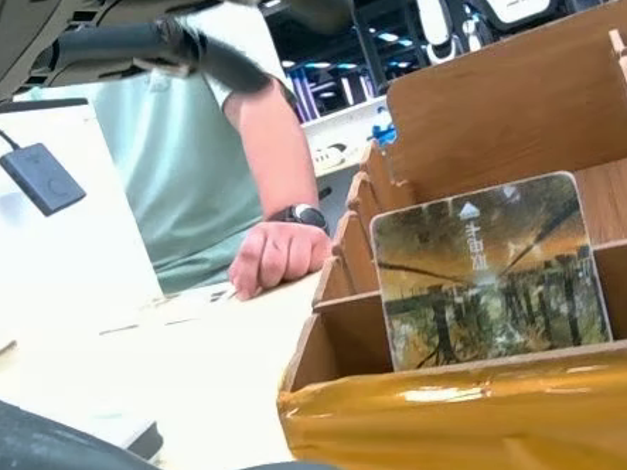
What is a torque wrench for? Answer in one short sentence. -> It tightens a bolt or nut to a specific torque.
closest to cam between the spot at (439,230) and the spot at (123,121)? -> The spot at (439,230)
Distance of the spot at (406,99) from the lens? -> 26.8 centimetres
Do you think the spot at (616,395) or the spot at (578,299) is closer to the camera? -> The spot at (616,395)
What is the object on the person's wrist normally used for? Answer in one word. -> Timekeeping
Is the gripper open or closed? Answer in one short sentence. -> I can't tell for certain, because the gripper's jaws aren't clearly visible in the photo.
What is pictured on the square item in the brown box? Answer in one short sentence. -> It shows a scene with dark trees against a golden-orange background.
Give me the range from the camera to the spot at (595,405). -> 12.0 centimetres
